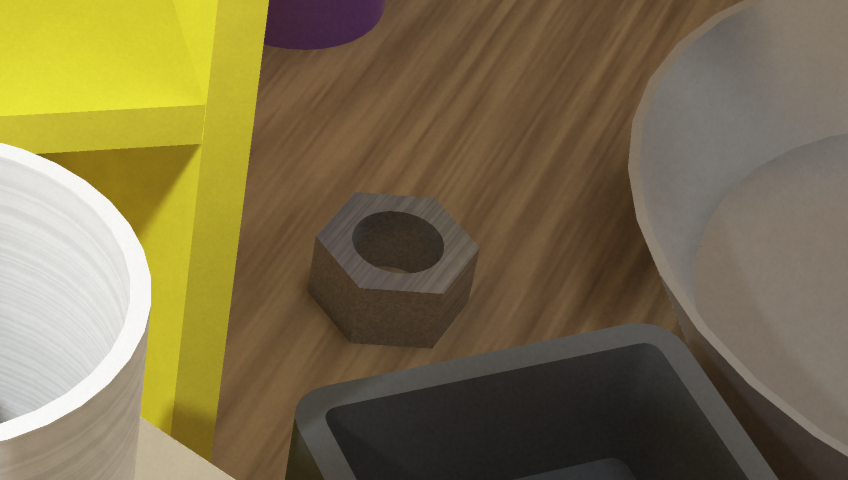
The range from the camera to pixel (798,3) is 28.2 inches.
The nut at (387,295) has a depth from the camera of 24.7 inches.
Pixel (185,317) has a depth from the camera of 19.4 inches.
In the depth comparison of pixel (167,279) and pixel (257,186), the closer one is pixel (167,279).
The estimated depth of pixel (532,194) from the camera is 27.4 inches.
In this image, the depth of pixel (48,437) is roughly 12.7 inches.
The z-distance from the camera to pixel (841,297) is 26.6 inches.
